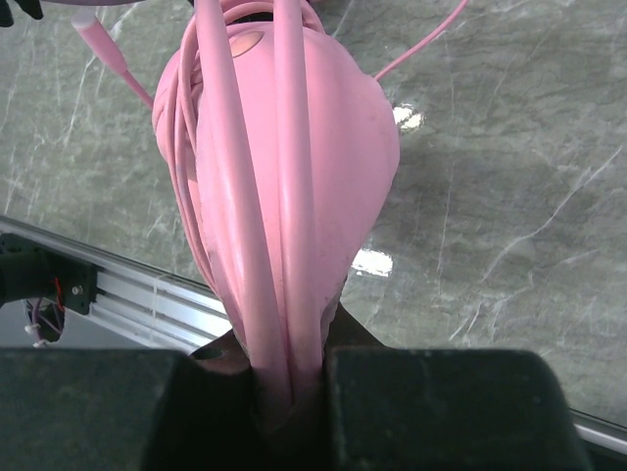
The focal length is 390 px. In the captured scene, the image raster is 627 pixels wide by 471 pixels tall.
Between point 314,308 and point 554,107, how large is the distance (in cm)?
28.5

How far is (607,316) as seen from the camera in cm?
27.3

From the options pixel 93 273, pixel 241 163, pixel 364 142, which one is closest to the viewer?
pixel 241 163

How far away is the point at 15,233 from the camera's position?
1.846 feet

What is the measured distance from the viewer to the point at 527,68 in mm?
278

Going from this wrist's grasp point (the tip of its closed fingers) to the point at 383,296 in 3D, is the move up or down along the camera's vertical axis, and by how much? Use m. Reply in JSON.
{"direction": "down", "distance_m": 0.037}

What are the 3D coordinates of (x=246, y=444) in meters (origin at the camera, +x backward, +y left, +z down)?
(-0.056, 0.011, 0.031)

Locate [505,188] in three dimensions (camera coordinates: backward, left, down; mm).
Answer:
(-292, -141, -34)

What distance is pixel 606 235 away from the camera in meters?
0.268

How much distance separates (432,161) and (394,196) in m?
0.042

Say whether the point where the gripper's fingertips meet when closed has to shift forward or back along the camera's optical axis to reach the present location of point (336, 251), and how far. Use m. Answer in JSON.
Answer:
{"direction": "back", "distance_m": 0.064}

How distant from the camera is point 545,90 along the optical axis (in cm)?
27.5

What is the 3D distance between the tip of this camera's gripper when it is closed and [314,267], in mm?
80

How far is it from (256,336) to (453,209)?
0.898ft

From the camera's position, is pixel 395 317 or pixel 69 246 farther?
pixel 69 246

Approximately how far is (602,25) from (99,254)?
0.556m

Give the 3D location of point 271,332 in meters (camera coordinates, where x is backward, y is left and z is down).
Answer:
(-0.065, 0.008, 0.017)

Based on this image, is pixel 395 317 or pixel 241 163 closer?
pixel 241 163

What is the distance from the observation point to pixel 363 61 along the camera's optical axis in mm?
326

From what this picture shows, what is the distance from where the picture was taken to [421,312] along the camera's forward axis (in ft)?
1.076

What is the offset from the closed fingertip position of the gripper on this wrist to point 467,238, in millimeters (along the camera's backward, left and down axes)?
(-157, -123, -14)

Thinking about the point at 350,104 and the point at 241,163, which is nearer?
the point at 241,163

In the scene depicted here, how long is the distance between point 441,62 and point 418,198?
0.108 m

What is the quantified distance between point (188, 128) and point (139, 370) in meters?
0.123

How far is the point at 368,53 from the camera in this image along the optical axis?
324 millimetres

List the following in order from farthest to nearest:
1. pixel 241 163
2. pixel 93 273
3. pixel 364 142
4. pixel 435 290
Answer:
pixel 93 273 → pixel 435 290 → pixel 364 142 → pixel 241 163

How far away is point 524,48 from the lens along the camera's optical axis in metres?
0.278
